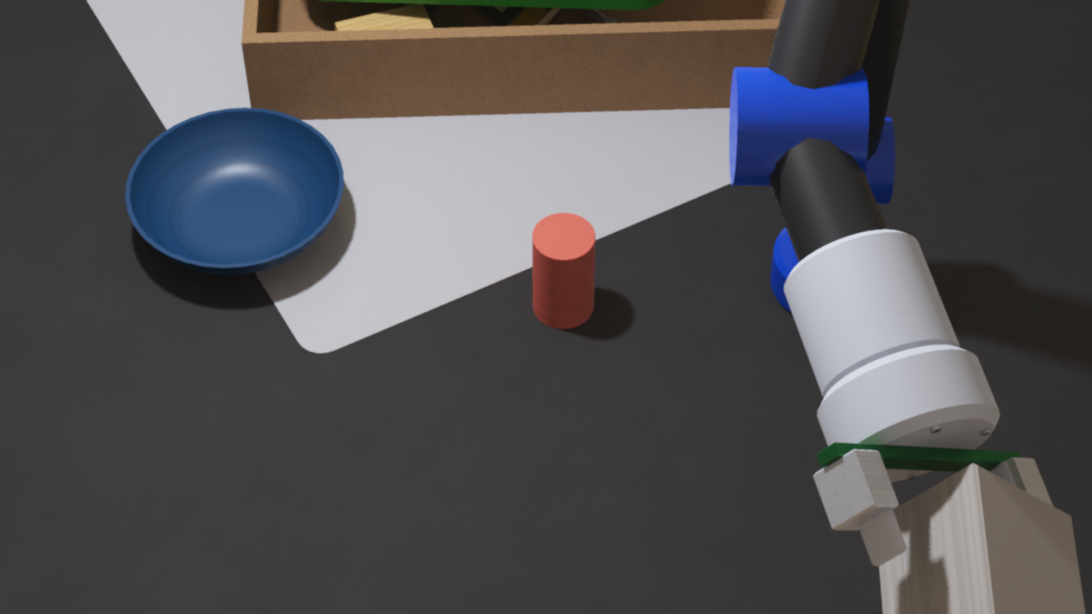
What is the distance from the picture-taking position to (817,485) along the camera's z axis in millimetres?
877

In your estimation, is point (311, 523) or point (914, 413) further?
point (311, 523)

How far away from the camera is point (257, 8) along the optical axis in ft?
4.876

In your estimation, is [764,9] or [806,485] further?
[764,9]

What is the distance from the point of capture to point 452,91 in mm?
1507

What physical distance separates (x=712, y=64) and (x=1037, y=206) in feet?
0.788

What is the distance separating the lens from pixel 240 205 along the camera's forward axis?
146.7 centimetres

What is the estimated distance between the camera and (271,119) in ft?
4.852

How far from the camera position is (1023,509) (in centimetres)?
89.0

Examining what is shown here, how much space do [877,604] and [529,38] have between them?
1.496ft

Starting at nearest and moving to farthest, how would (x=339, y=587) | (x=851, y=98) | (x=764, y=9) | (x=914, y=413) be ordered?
(x=914, y=413), (x=851, y=98), (x=339, y=587), (x=764, y=9)

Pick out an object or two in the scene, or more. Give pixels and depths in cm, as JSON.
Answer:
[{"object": "bowl", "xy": [235, 190], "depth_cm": 147.5}]

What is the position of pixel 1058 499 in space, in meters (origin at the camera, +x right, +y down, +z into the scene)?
(0.310, 0.116, 1.319)

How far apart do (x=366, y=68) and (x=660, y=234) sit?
9.12 inches

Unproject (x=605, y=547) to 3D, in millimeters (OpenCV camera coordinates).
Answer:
(36, 143, 1298)

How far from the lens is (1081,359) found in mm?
1388

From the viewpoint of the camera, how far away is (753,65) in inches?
59.00

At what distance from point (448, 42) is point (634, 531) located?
374mm
